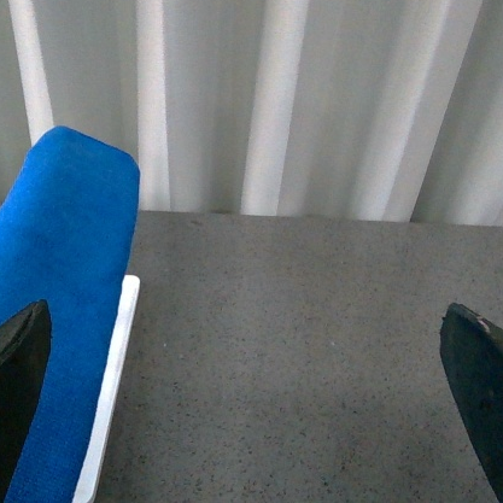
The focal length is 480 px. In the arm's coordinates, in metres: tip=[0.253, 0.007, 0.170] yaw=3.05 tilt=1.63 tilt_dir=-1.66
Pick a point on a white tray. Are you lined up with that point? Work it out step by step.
White tray: at (113, 384)
Spot straight below the gripper: below the picture
Error right in the picture ~ -0.073 m
Error up in the picture ~ 0.230 m
Picture right, in the arm's axes = (cos(yaw), sin(yaw)) = (cos(3.05), sin(3.05)) = (-0.996, 0.091)
Picture up, in the arm's axes = (-sin(yaw), cos(yaw)) = (-0.091, -0.996)
Move = error right * picture right + error up * picture up = -0.073 * (-0.996, 0.091) + 0.230 * (-0.091, -0.996) = (0.052, -0.236) m
Goal = tip + move = (0.253, 0.007) + (0.052, -0.236) = (0.305, -0.229) m
Length of the move = sqrt(0.052**2 + (-0.236)**2) = 0.242 m
Lined up (within 0.02 m)? 0.242 >= 0.02, so no
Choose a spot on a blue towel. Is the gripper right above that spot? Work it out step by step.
Blue towel: at (41, 261)
Spot straight below the gripper: below the picture
Error right in the picture ~ -0.108 m
Error up in the picture ~ 0.195 m
Picture right, in the arm's axes = (cos(yaw), sin(yaw)) = (cos(3.05), sin(3.05)) = (-0.996, 0.091)
Picture up, in the arm's axes = (-sin(yaw), cos(yaw)) = (-0.091, -0.996)
Move = error right * picture right + error up * picture up = -0.108 * (-0.996, 0.091) + 0.195 * (-0.091, -0.996) = (0.090, -0.204) m
Goal = tip + move = (0.253, 0.007) + (0.090, -0.204) = (0.343, -0.197) m
Length of the move = sqrt(0.090**2 + (-0.204)**2) = 0.223 m
Lined up (within 0.02 m)? 0.223 >= 0.02, so no
